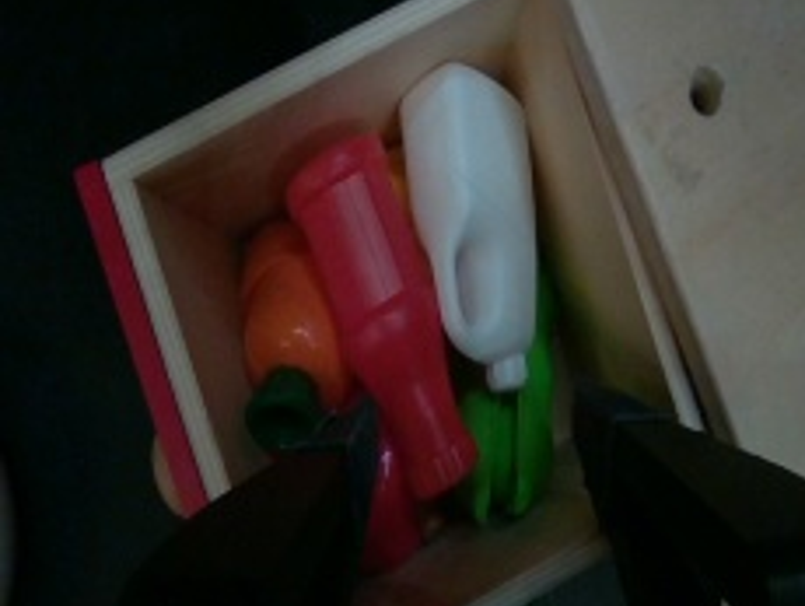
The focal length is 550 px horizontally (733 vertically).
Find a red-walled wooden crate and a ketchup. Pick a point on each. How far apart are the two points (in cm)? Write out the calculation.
Red-walled wooden crate: at (134, 288), depth: about 12.6 cm
Ketchup: at (355, 281), depth: about 14.4 cm
Gap in the image plane: about 4.8 cm
Depth gap = 14.4 - 12.6 = 1.8 cm
Total distance = sqrt(gap in the image plane^2 + depth gap^2) = sqrt(4.8^2 + 1.8^2) = 5.1 cm
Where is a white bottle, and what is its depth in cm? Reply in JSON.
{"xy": [477, 211], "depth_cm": 15.0}
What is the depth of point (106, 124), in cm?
20.2
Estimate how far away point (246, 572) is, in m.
0.075
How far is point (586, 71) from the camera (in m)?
0.130
